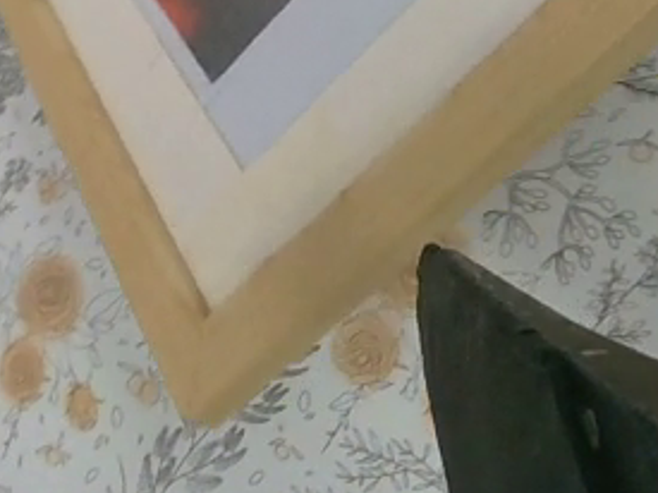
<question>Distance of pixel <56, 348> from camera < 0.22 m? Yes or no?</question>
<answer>no</answer>
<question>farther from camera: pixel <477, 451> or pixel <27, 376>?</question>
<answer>pixel <27, 376></answer>
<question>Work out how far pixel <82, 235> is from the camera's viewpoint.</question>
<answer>around 0.436 m</answer>
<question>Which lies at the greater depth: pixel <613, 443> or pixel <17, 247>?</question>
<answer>pixel <17, 247></answer>
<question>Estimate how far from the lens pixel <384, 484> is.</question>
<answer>around 0.382 m</answer>
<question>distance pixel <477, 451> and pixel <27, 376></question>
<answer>around 0.361 m</answer>
